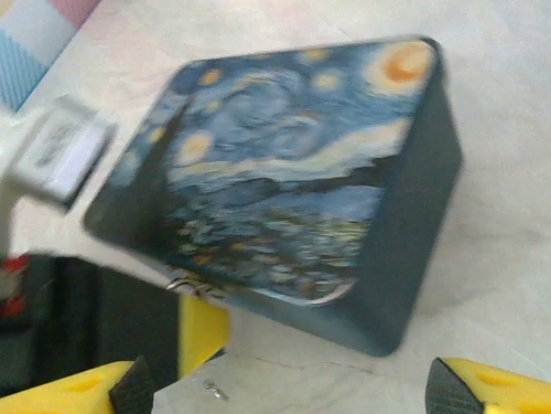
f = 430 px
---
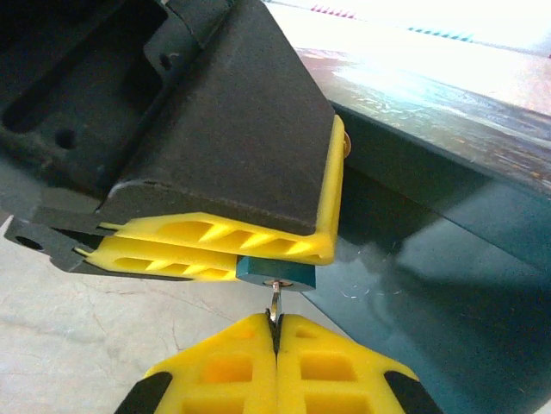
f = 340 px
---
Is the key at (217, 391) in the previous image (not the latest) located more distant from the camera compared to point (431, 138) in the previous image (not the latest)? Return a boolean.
true
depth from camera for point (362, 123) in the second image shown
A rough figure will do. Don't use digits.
nine centimetres
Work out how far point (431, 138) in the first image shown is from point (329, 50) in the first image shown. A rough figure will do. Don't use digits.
seven centimetres
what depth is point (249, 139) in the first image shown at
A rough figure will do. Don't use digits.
twenty-one centimetres
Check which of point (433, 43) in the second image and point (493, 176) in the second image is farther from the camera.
point (433, 43) in the second image
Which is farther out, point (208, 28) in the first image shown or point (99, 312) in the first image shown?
point (208, 28) in the first image shown
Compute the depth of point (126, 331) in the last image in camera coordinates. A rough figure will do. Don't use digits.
seventeen centimetres
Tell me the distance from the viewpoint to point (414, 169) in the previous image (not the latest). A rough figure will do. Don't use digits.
eighteen centimetres
